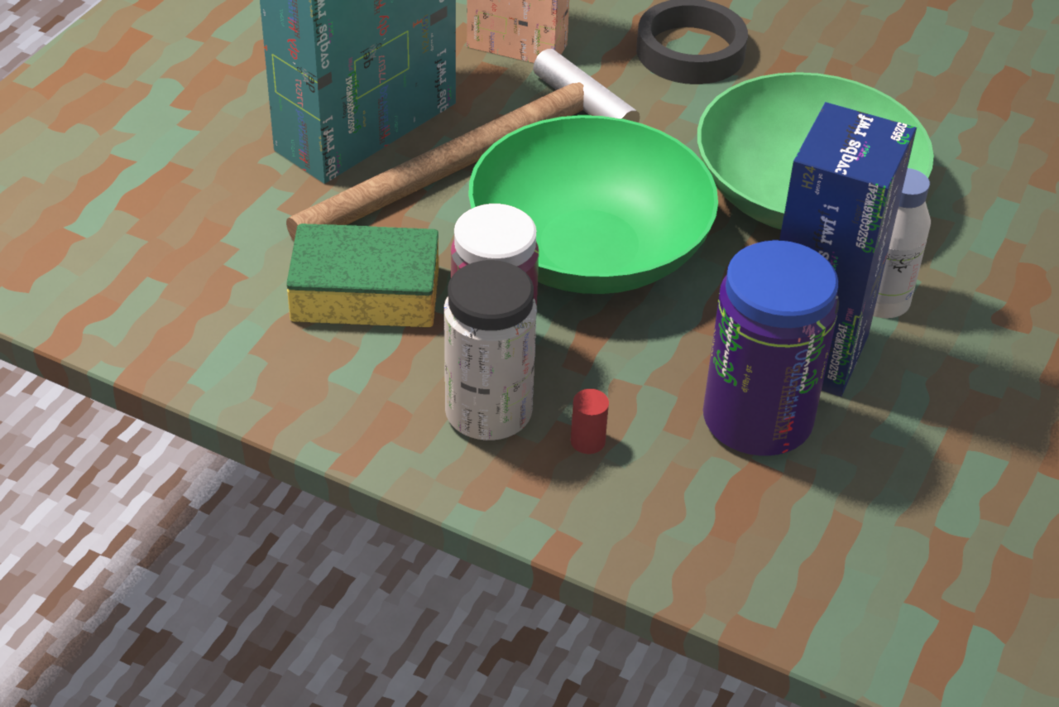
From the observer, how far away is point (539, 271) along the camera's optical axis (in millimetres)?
1293

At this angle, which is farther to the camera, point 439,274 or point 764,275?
point 439,274

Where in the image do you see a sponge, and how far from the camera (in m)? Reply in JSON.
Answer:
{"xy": [363, 275], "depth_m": 1.298}

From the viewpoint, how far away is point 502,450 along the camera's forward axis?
4.040ft

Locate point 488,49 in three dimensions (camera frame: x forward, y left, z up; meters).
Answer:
(1.563, 0.037, 0.271)

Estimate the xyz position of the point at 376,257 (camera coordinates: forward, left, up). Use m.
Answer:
(1.311, 0.114, 0.072)

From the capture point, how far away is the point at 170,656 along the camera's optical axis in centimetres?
189.9

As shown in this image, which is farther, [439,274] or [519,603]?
[519,603]

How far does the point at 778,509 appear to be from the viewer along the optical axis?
1.20 meters

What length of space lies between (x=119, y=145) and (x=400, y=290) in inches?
12.81

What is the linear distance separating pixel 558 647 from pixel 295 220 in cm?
73.7

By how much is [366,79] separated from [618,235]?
237 millimetres

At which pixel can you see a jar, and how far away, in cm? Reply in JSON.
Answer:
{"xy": [489, 349], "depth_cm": 116.7}

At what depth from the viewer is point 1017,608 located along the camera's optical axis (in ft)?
3.76

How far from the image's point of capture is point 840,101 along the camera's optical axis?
1.47m

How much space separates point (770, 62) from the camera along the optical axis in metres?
1.57

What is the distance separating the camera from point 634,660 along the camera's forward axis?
1.91 meters

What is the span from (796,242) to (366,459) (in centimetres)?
33.2
